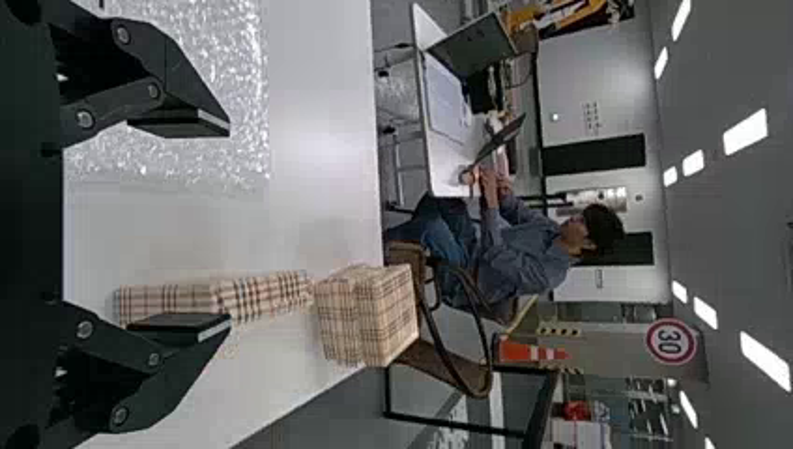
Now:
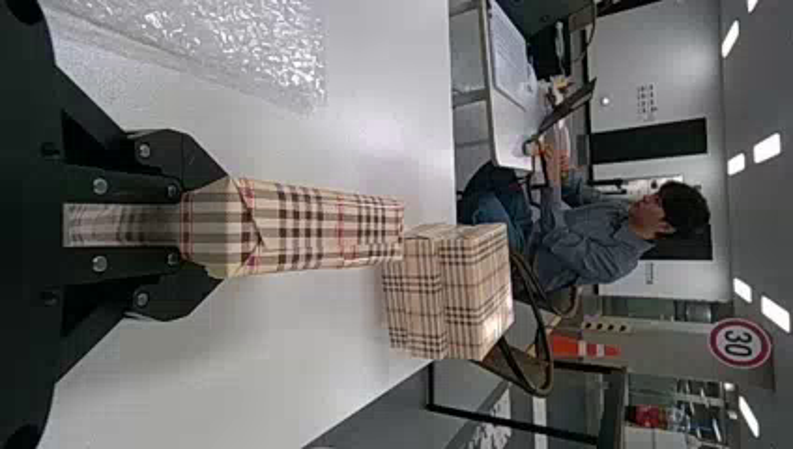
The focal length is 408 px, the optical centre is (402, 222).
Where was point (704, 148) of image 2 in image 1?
[642, 162]
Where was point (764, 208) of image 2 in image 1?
[693, 217]
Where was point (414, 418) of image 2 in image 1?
[372, 426]
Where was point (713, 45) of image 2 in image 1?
[647, 69]
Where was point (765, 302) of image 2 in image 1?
[698, 302]
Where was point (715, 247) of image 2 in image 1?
[655, 252]
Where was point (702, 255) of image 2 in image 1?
[644, 260]
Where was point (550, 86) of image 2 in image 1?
[488, 118]
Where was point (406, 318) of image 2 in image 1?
[334, 338]
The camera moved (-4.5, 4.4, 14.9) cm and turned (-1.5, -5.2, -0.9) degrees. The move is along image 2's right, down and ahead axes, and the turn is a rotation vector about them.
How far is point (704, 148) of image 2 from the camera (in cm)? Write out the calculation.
In image 1: (642, 162)
Lens distortion: small
Corrected for the turn = (642, 162) rotated by (1.5, 5.2, 0.9) degrees = (697, 151)
Disparity in x = 697 − 704 = -7 px, too small to triangulate
Depth by eye ≈ 872.5 cm
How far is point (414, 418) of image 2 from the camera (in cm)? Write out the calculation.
In image 1: (372, 426)
Lens distortion: small
Corrected for the turn = (372, 426) rotated by (1.5, 5.2, 0.9) degrees = (406, 412)
Disparity in x = 406 − 414 = -8 px, too small to triangulate
Depth by eye ≈ 214.6 cm
